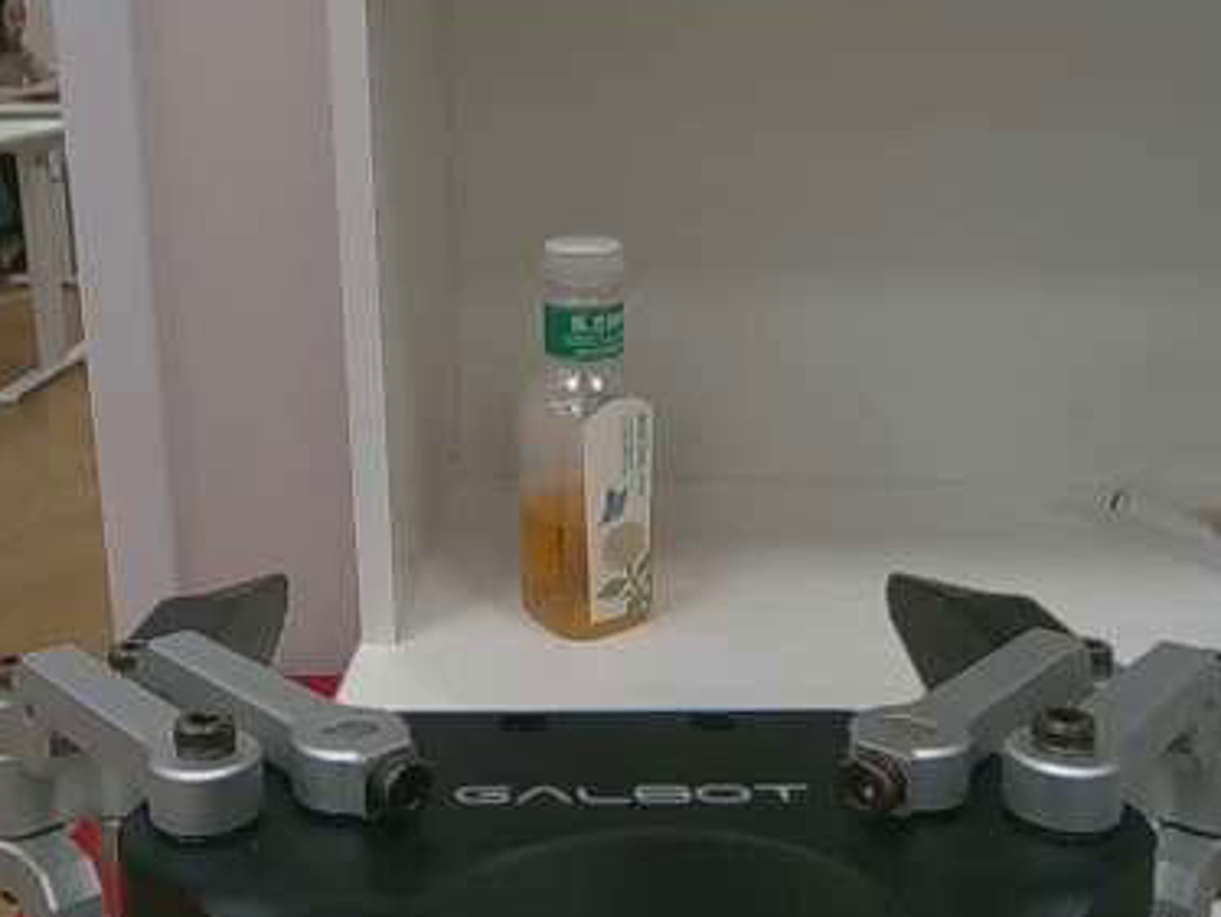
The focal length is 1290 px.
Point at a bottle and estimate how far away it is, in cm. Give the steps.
Position in the image: (589, 448)
Edges: (586, 239), (586, 637)
Apparent size = 637 - 239 = 398 px
Real size ≈ 20.4 cm
Depth = focal length · real size / apparent size = 1290 · 20.4 / 398 = 66.1 cm
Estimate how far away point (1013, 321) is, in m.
0.83
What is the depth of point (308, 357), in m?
0.89
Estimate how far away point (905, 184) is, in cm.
82.0
